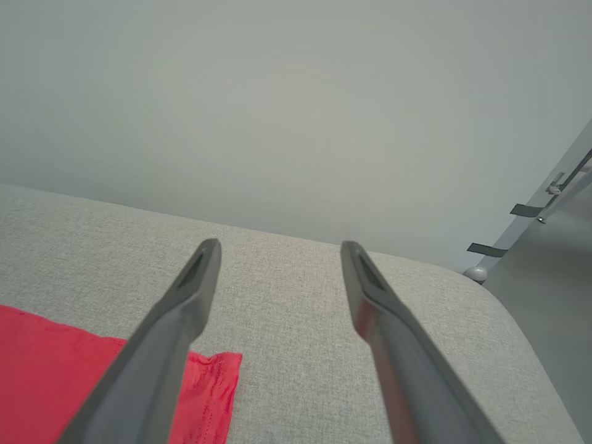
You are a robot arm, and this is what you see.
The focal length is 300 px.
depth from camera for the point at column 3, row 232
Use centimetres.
27.8 cm

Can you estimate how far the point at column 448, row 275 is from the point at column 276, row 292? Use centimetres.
23.1 cm

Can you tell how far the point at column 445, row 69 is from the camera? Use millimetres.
392 mm

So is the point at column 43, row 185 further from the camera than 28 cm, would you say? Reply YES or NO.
YES

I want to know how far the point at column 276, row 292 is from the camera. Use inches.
11.7 in

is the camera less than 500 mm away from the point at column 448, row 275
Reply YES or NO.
YES

